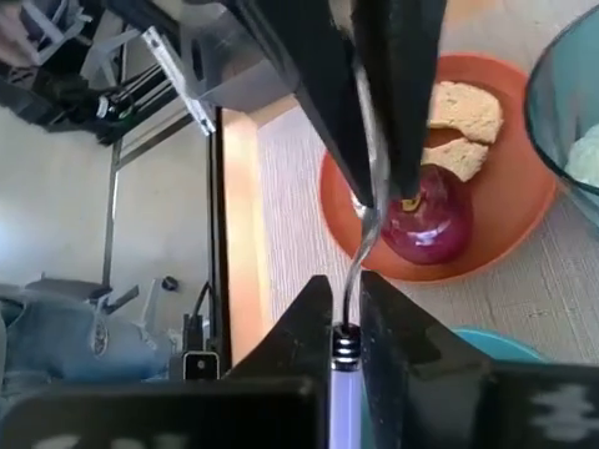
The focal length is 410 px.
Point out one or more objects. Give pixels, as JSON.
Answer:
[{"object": "metal spoon", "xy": [366, 245]}]

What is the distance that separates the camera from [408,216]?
0.868ft

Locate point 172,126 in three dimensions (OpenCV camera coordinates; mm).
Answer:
(-705, -547, 2245)

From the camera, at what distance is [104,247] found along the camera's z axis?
7.553 ft

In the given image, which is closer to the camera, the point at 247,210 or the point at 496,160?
the point at 496,160

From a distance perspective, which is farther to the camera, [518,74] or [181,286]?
[181,286]

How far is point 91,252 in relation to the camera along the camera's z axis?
2357mm

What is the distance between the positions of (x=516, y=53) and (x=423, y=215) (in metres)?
0.184

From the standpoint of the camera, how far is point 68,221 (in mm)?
2587

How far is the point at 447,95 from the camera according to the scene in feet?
1.103

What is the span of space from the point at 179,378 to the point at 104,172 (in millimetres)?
2459

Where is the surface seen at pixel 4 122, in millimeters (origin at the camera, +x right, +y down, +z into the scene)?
(-2491, -860, 3372)

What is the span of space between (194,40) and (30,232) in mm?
2834

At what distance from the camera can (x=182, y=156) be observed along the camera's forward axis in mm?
2131

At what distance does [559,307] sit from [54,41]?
276.2 cm

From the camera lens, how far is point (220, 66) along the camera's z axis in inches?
20.16

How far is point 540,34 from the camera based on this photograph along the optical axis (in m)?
0.324

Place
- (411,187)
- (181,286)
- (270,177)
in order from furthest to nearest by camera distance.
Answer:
1. (181,286)
2. (270,177)
3. (411,187)
